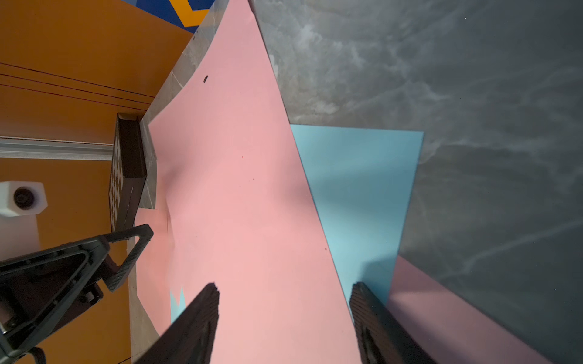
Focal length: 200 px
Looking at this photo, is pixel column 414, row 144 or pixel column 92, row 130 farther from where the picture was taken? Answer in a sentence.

Of pixel column 414, row 144 and pixel column 92, row 130, the one with the larger depth is pixel column 92, row 130.

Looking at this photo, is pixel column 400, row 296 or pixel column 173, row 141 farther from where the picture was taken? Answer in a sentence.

Of pixel column 400, row 296 and pixel column 173, row 141, the one with the larger depth is pixel column 173, row 141.

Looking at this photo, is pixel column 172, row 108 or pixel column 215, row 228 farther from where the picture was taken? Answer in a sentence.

Of pixel column 172, row 108 and pixel column 215, row 228, the one with the larger depth is pixel column 172, row 108.

